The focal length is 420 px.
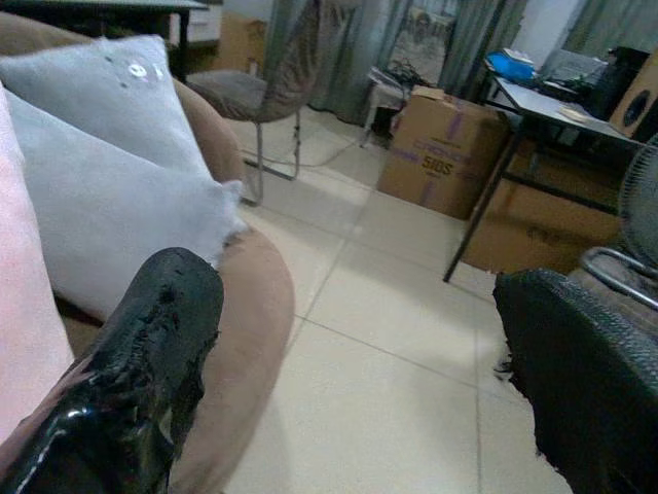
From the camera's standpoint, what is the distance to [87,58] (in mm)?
707

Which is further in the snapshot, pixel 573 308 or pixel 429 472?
pixel 429 472

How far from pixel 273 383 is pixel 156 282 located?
0.712m

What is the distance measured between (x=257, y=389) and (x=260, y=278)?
0.722 ft

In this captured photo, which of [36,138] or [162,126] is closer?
[36,138]

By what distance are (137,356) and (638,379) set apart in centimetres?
7.6

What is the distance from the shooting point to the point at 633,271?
1.158m

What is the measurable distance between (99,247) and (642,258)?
4.386ft

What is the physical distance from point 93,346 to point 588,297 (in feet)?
0.277

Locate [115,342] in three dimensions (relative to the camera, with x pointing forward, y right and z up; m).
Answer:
(0.063, -0.032, -0.015)

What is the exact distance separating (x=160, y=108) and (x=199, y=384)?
76.9cm

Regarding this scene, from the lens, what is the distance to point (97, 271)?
1.795ft

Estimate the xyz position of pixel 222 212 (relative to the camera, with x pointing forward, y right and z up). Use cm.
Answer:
(58.7, -14.9, 4.3)

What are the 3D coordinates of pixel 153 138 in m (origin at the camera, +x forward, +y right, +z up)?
(0.726, -0.305, 0.182)

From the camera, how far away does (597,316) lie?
0.072m

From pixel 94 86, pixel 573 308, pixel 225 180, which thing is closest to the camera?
pixel 573 308

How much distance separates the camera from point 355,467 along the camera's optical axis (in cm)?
94.7

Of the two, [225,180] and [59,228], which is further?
[225,180]

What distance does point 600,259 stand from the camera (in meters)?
1.162

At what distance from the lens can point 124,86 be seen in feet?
2.346

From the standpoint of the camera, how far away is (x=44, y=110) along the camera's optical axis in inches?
26.49

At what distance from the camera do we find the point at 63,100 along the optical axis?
676 mm

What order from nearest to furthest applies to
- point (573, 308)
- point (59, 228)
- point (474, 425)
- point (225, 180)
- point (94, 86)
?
1. point (573, 308)
2. point (59, 228)
3. point (94, 86)
4. point (225, 180)
5. point (474, 425)
